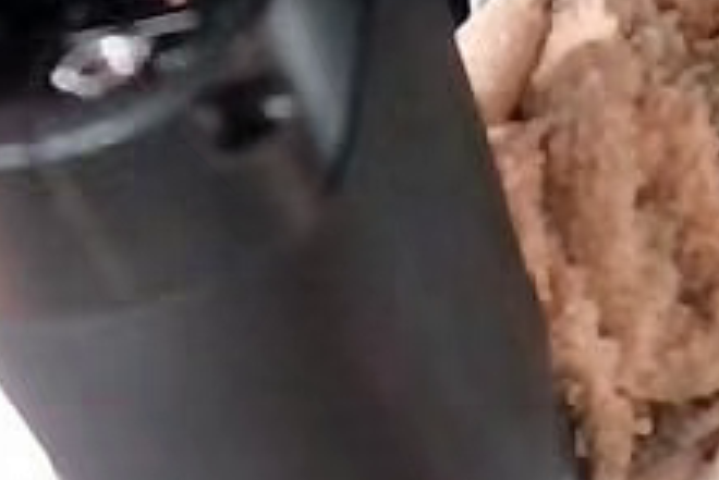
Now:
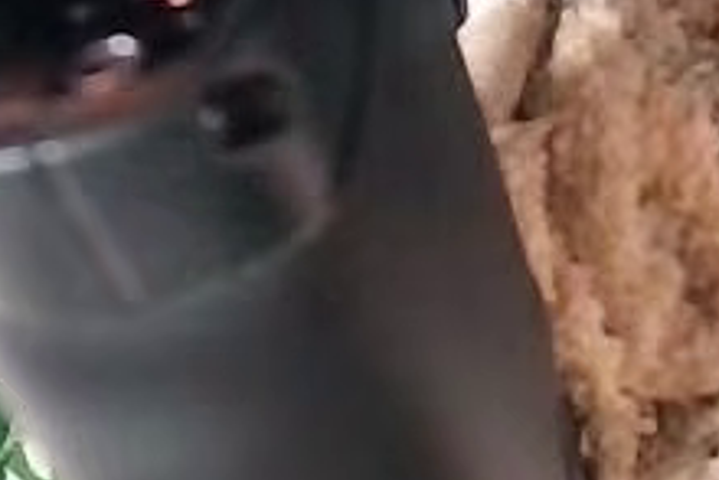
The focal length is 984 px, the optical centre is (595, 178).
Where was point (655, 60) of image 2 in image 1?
moved
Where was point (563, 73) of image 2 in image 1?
moved
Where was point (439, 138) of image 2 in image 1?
on the gripper
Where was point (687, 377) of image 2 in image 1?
moved
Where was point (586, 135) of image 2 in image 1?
moved
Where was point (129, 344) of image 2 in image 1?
on the gripper
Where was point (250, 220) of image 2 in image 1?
on the gripper
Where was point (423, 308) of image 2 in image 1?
on the gripper
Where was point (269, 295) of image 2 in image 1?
on the gripper
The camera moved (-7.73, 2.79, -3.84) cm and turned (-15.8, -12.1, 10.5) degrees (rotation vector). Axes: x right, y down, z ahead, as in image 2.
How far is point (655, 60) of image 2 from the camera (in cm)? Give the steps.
In image 1: it moved, so can't triangulate
Depth by eye ≈ 11.4 cm
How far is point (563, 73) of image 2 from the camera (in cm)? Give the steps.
In image 1: it moved, so can't triangulate
Depth by eye ≈ 11.2 cm
